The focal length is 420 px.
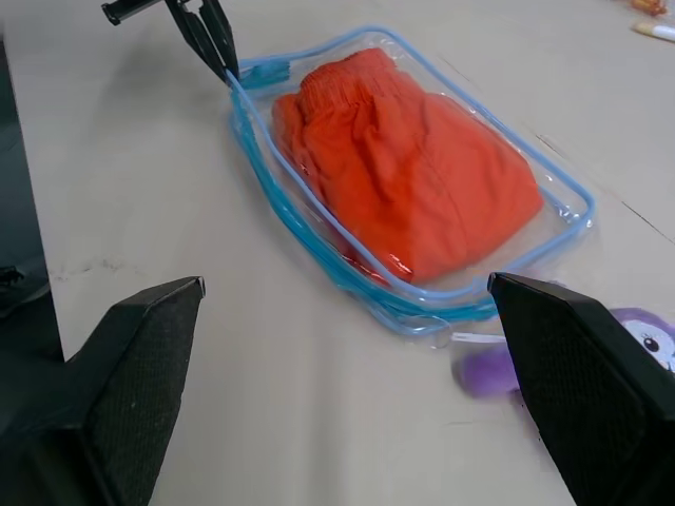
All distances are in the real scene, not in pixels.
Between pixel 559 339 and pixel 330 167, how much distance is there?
0.23 meters

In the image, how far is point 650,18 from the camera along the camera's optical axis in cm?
55.8

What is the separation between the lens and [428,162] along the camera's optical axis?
0.28 meters

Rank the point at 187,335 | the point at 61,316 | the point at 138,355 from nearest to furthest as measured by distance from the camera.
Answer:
the point at 138,355 < the point at 187,335 < the point at 61,316

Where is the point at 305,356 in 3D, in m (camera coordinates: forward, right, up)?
(0.248, -0.016, -0.062)

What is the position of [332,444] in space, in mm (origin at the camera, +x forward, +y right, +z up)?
(220, 1, -102)

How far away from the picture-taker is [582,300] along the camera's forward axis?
0.244 feet

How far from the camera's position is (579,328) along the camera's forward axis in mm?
68

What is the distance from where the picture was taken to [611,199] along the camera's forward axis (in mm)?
335

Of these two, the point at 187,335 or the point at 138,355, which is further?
the point at 187,335

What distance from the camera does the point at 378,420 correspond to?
228 millimetres

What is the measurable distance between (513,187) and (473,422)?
163 mm

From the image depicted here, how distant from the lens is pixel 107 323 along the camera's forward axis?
0.07 metres

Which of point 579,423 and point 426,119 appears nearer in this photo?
point 579,423

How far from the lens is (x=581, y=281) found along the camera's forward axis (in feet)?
0.92

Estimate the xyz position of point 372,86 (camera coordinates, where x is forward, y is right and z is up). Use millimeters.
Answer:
(311, 31, 125)

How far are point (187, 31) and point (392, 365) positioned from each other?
0.858ft

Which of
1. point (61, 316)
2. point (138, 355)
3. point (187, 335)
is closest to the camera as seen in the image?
point (138, 355)

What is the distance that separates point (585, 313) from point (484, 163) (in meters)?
0.25

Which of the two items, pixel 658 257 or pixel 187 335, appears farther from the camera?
pixel 658 257

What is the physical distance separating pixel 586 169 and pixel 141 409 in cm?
39.9

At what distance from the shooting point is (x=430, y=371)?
9.59 inches

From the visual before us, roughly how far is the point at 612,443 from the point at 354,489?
0.575 ft
